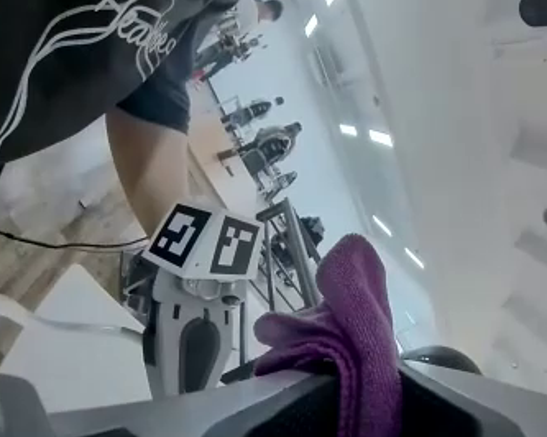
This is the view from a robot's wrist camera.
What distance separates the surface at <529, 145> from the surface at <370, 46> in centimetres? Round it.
Just about 211 centimetres.
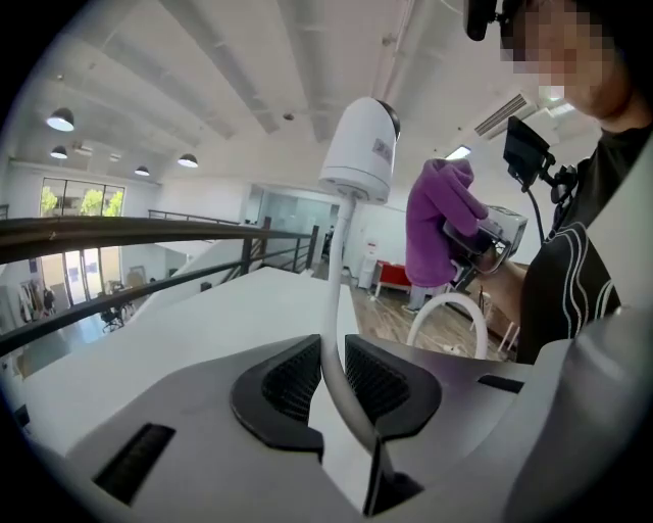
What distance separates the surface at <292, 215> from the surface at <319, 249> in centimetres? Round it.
Just about 179 centimetres.
